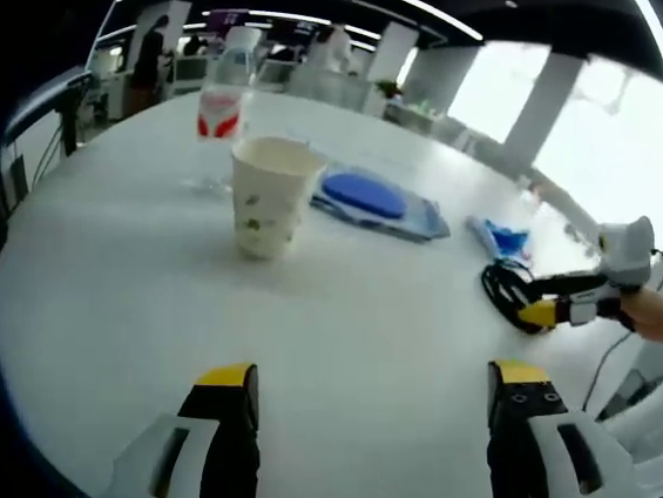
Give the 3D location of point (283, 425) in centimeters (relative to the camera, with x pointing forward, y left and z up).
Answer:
(10.9, 3.0, -9.5)

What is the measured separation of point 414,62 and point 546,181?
4849mm

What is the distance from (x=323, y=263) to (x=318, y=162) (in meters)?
0.085

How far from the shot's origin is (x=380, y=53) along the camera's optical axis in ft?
13.222

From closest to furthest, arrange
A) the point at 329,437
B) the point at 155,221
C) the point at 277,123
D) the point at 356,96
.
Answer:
the point at 329,437 < the point at 155,221 < the point at 277,123 < the point at 356,96

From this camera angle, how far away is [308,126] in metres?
0.551

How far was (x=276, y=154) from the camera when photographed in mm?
195

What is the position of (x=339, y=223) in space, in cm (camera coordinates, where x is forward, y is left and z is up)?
(26.8, -0.9, 2.7)

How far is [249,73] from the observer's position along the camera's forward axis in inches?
7.31

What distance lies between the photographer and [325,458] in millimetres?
99

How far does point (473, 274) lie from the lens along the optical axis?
267 mm

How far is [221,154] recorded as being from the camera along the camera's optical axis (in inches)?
12.93

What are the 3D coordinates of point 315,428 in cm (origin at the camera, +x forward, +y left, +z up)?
(11.2, 1.3, -9.8)

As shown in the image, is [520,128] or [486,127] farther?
[486,127]

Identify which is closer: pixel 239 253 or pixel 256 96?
pixel 239 253

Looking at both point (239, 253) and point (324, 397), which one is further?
point (239, 253)

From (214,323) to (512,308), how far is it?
29.0 cm

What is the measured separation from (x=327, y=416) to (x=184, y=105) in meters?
0.773

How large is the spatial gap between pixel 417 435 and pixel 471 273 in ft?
0.697

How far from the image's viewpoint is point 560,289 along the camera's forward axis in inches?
8.79

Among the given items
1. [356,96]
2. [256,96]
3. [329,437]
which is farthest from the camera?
[356,96]

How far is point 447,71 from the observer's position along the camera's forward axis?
3.535 meters

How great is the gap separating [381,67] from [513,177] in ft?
12.547
